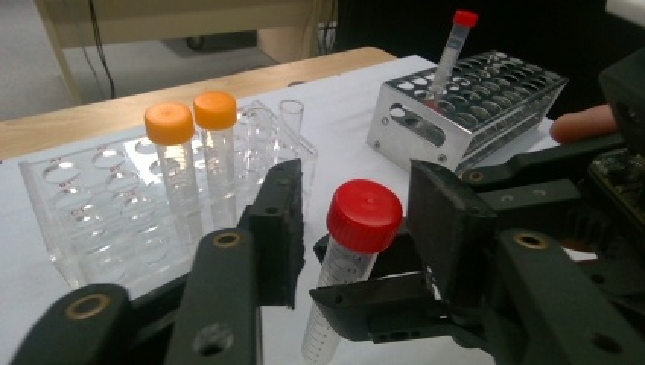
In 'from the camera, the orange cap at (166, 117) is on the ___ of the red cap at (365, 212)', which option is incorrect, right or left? right
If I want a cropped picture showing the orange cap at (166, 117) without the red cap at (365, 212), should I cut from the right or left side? right
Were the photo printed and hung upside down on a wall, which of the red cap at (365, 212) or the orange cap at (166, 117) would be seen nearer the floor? the orange cap
